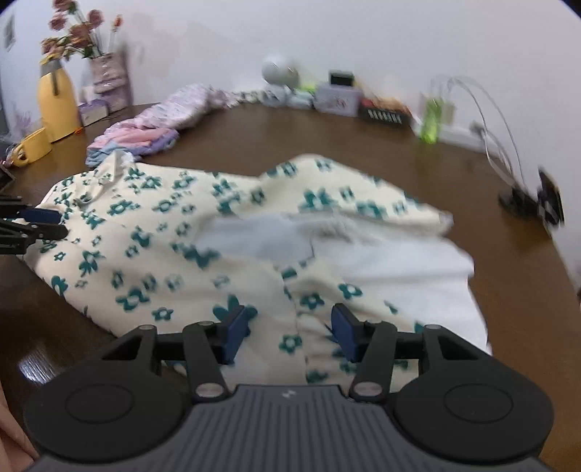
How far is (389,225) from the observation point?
232 millimetres

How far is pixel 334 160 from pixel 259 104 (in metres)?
0.396

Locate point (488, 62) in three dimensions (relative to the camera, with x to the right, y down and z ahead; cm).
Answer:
(46.3, -43.1, 39.2)

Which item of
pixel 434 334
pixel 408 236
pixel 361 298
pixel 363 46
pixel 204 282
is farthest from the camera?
pixel 363 46

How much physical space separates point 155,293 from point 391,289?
0.179 metres

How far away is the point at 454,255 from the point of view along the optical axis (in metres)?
0.214

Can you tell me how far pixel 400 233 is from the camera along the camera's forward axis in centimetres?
23.2

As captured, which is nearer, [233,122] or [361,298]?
[361,298]

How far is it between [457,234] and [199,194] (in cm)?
28.6

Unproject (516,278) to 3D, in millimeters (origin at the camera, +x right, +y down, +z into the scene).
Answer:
(231, 31, 206)

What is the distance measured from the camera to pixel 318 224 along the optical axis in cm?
23.7

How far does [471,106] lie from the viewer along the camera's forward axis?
1.587ft

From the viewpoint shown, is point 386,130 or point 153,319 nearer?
point 153,319

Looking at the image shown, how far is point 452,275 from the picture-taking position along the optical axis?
0.659ft

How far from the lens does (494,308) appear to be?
0.183 meters

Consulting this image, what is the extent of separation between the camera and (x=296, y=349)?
147 mm

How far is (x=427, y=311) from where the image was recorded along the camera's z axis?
179 mm

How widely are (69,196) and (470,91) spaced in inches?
32.32

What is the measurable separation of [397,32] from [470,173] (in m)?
0.383

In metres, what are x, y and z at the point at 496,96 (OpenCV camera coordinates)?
(0.496, -0.363, 0.435)

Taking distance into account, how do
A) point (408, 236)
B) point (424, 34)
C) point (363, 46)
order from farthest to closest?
point (363, 46) > point (424, 34) > point (408, 236)

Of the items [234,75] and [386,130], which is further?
[234,75]

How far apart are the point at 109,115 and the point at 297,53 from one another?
2.303 feet
